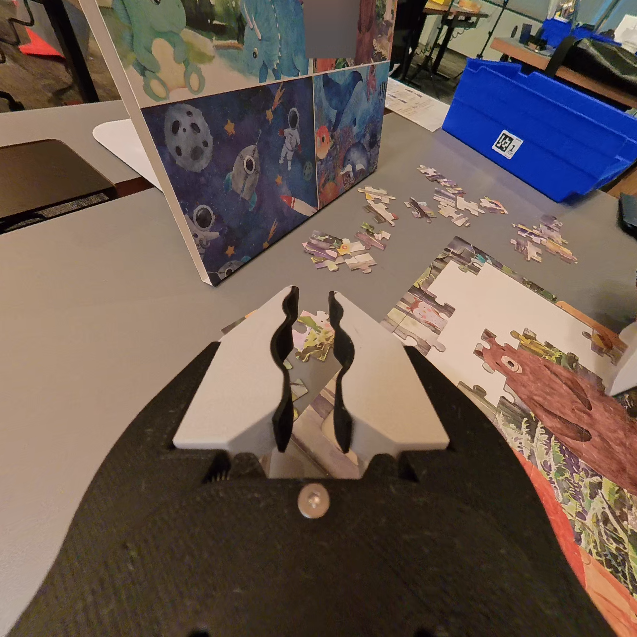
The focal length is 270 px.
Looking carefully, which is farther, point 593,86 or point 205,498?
point 593,86

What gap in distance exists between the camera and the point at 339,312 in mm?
120

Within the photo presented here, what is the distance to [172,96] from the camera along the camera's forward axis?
0.448 feet

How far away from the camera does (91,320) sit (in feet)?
0.572

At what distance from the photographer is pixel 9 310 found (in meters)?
0.167

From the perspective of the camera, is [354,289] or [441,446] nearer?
[441,446]

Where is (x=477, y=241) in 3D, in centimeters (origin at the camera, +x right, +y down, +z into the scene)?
(19.5, -9.5, 32.8)

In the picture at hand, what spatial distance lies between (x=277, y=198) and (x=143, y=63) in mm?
117

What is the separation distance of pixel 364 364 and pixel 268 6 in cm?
22.1

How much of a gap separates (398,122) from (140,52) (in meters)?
0.521

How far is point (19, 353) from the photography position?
0.154 m

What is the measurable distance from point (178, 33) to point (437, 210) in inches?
12.38

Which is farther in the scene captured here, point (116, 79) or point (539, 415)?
point (539, 415)

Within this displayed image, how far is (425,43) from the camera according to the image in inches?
149.74

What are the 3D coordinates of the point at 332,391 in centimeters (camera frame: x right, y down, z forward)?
(0.9, 5.0, 18.1)

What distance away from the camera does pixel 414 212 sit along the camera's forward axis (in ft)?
1.104

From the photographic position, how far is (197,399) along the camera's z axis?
74 millimetres

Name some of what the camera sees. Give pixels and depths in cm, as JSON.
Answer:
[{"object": "grey tabletop", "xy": [104, 309], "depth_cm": 18.0}, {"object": "blue plastic bin", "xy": [537, 114], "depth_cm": 41.9}, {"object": "upright picture box", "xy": [242, 165], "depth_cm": 18.8}]
